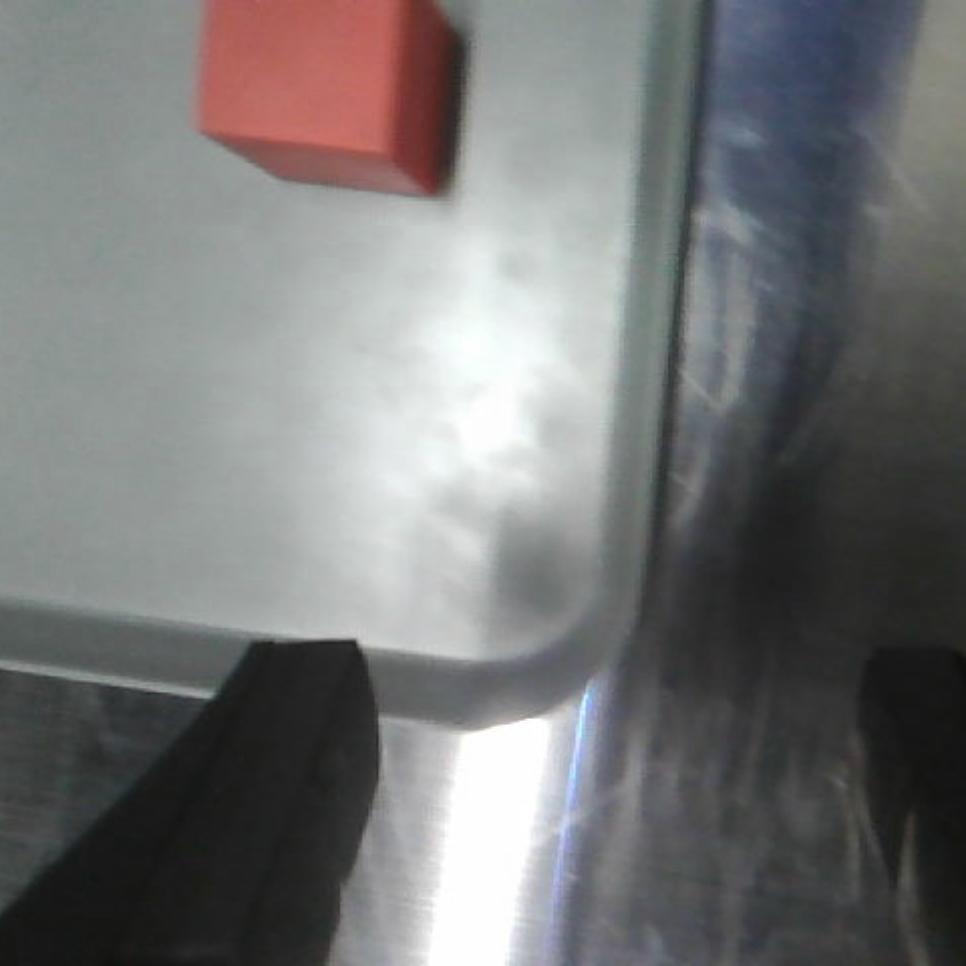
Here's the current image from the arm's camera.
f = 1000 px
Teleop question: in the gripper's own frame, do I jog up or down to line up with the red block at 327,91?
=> It's up.
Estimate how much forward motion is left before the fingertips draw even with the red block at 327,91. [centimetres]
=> 8.7 centimetres from the fingertips.
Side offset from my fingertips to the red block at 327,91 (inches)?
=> Around 1.8 inches left.
